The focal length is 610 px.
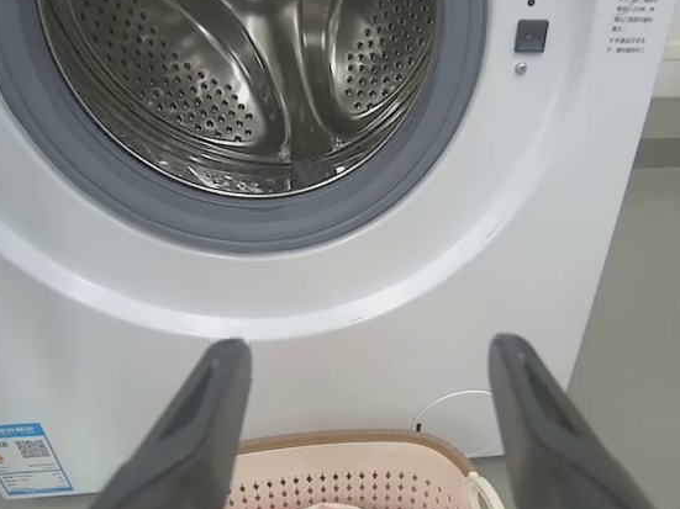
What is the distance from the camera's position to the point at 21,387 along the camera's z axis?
0.550 m

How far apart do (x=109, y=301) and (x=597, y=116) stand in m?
0.422

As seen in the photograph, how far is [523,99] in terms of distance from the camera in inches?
18.24

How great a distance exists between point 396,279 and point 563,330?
6.91 inches

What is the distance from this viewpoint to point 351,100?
834 mm

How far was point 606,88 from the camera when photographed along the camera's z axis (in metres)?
0.442

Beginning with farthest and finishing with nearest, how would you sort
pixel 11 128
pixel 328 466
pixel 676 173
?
pixel 676 173
pixel 328 466
pixel 11 128

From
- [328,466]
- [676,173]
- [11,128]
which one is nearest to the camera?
[11,128]

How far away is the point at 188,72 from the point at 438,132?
1.529ft

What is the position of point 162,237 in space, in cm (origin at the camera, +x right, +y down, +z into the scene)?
(-14.5, -1.3, 50.5)

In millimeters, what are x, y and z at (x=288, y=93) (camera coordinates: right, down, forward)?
(-66, -215, 828)

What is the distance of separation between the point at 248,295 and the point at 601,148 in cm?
31.9

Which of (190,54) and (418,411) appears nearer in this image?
(418,411)

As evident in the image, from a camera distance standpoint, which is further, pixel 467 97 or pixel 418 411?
pixel 418 411

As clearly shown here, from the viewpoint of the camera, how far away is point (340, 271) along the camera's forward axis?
534mm

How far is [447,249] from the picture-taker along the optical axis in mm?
525

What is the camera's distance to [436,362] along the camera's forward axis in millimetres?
574

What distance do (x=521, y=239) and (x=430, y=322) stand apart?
0.111 metres

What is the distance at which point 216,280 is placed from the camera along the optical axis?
529mm

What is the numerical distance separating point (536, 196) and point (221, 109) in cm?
50.5

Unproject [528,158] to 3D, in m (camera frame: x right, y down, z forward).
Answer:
(0.154, -0.077, 0.484)

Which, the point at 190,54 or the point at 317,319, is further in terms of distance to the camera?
the point at 190,54

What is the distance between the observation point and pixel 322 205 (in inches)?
19.94
